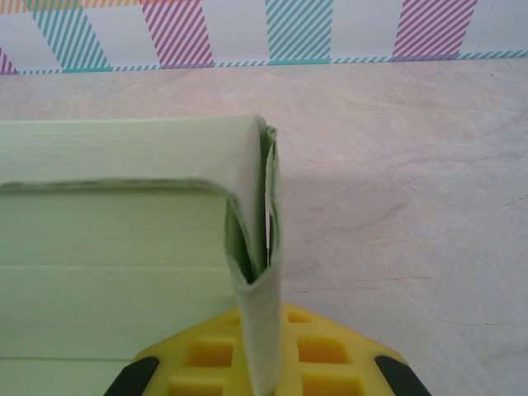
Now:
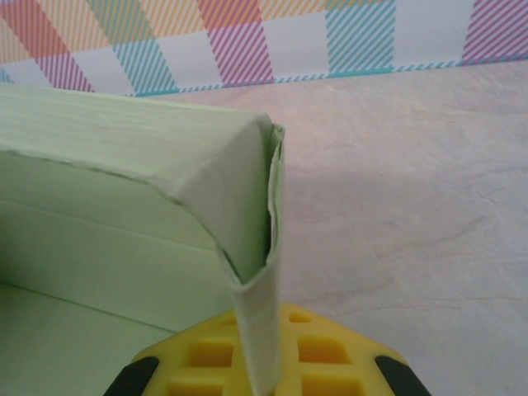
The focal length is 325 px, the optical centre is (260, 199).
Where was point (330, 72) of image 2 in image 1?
[270, 59]
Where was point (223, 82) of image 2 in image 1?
[161, 63]
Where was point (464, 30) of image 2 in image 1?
[395, 28]
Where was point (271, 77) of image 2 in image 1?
[211, 61]
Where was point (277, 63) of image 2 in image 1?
[217, 46]
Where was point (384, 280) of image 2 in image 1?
[310, 265]
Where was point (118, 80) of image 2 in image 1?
[41, 53]
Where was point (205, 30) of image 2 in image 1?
[140, 5]
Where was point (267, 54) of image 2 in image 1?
[207, 36]
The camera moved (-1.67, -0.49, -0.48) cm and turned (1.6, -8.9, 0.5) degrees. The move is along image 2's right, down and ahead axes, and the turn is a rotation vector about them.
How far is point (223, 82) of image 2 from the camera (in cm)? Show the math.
In image 1: (161, 63)
Lens distortion: small
Corrected for the turn = (161, 63) rotated by (-1.6, 8.9, -0.5) degrees = (214, 79)
Parallax in x = 214 − 223 = -9 px, too small to triangulate
Estimated depth ≈ 53.6 cm
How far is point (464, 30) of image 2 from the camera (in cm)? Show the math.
In image 1: (395, 28)
Lens distortion: small
Corrected for the turn = (395, 28) rotated by (-1.6, 8.9, -0.5) degrees = (455, 25)
Parallax in x = 455 − 464 = -9 px, too small to triangulate
Estimated depth ≈ 40.7 cm
